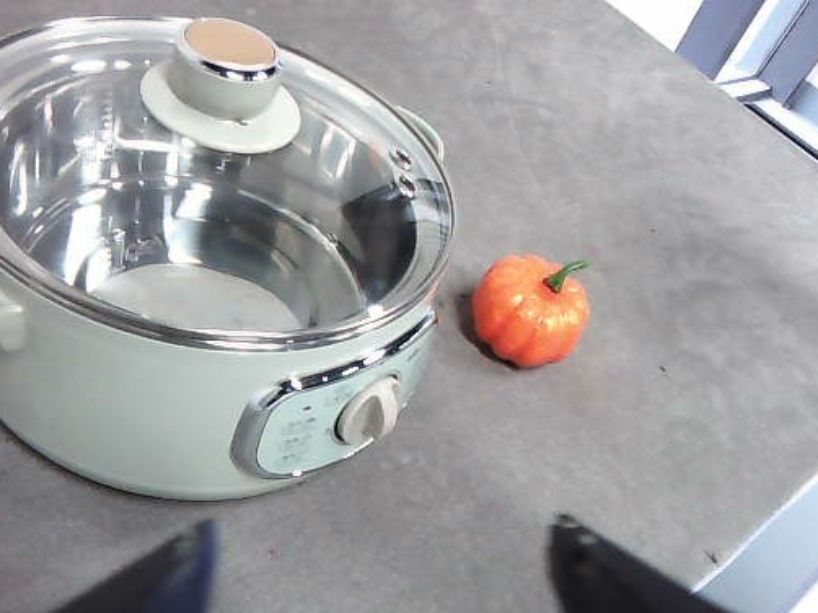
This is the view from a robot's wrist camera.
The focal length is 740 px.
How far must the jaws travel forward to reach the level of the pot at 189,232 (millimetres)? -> Roughly 362 mm
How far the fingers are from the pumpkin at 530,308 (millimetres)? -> Roughly 387 mm
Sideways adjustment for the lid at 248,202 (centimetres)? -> Left: 8.5 cm
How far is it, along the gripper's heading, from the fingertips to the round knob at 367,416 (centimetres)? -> Roughly 20.5 cm
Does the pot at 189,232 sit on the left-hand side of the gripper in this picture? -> Yes
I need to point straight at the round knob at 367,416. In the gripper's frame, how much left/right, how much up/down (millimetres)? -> Left: 8 mm and down: 60 mm
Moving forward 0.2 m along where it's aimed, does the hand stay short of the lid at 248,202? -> Yes
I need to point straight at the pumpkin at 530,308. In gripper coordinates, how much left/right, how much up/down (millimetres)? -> Right: 98 mm and down: 50 mm
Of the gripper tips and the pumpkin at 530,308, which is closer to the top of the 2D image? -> The pumpkin at 530,308
